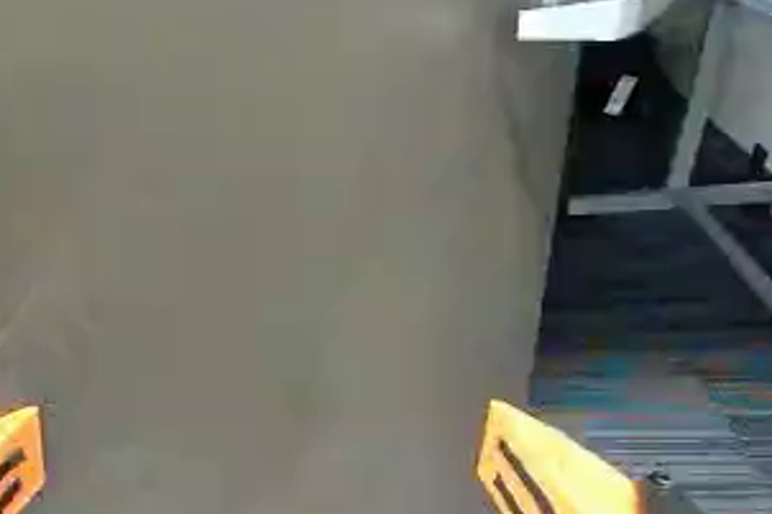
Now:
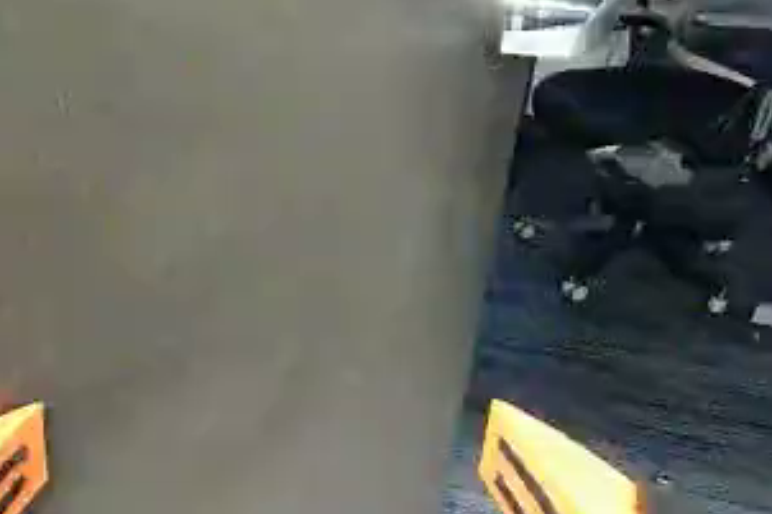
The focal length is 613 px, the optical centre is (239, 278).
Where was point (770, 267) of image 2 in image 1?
[583, 162]
